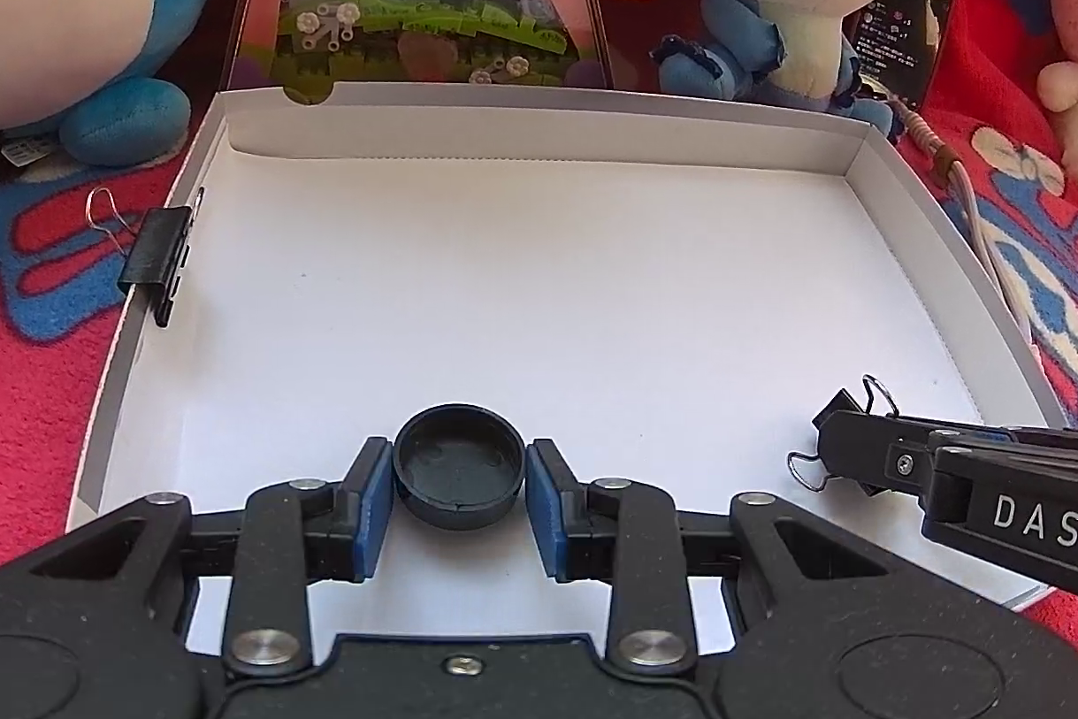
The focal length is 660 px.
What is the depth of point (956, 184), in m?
0.295
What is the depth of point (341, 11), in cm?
26.5
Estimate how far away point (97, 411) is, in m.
0.145
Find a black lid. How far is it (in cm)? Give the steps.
Location: (459, 459)
Edge pixels: (458, 404), (458, 529)
Size in the image = 529 − 404 = 125 px
Real size ≈ 3.2 cm
Depth = focal length × real size / size in the image = 660 × 3.2 / 125 = 16.9 cm
